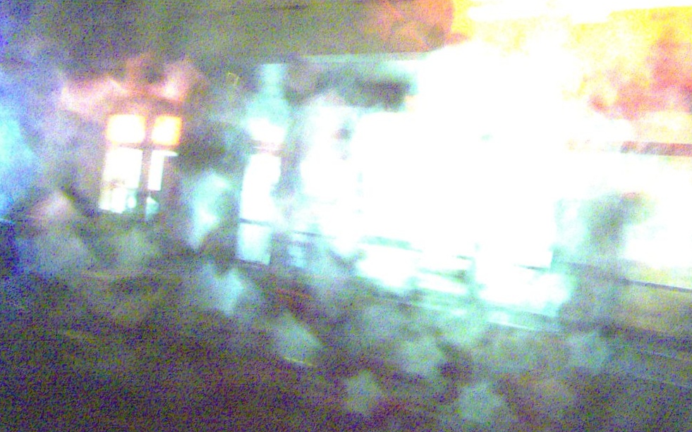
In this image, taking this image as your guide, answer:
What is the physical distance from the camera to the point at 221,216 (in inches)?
621

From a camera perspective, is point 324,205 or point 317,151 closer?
point 324,205

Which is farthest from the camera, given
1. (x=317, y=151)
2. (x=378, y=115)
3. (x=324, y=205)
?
(x=317, y=151)

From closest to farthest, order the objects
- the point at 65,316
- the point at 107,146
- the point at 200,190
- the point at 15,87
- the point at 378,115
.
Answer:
1. the point at 65,316
2. the point at 378,115
3. the point at 200,190
4. the point at 107,146
5. the point at 15,87

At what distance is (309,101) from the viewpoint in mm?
11733

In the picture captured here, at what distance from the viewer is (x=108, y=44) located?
17.7m

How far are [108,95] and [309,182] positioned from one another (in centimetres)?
744

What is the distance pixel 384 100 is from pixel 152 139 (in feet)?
12.3

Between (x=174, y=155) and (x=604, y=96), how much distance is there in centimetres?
1096

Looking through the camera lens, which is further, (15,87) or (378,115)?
(15,87)

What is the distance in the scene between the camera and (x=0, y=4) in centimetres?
2114

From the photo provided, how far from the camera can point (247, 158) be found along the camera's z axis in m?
15.5

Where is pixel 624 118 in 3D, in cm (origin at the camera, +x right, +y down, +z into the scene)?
(343, -118, 821)

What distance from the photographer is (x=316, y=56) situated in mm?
9383

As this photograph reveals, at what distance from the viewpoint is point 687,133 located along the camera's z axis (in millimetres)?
8007

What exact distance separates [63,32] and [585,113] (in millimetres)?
14978

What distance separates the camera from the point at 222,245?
15695 mm

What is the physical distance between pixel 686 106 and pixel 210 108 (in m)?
11.0

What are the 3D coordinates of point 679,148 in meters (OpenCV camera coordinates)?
(3.97, -0.79, 7.81)

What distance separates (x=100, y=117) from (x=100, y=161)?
3.52 feet

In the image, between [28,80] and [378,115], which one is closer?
[378,115]

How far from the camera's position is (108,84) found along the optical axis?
17.6 meters

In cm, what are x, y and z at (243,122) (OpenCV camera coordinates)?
(-212, -191, 1555)
